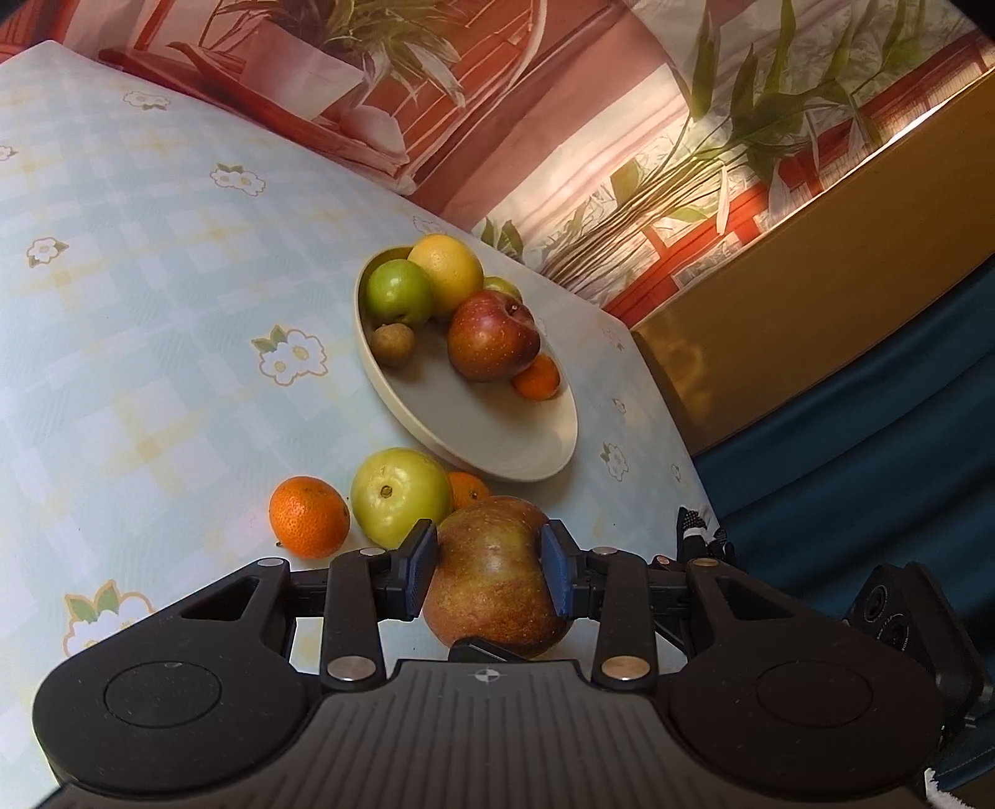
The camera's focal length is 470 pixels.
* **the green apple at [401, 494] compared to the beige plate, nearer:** The green apple
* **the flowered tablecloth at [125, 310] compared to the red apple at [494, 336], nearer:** The flowered tablecloth
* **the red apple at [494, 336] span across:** 0.063 m
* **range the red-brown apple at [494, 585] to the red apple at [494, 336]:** 0.177 m
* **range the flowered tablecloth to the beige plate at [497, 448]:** 0.242 m
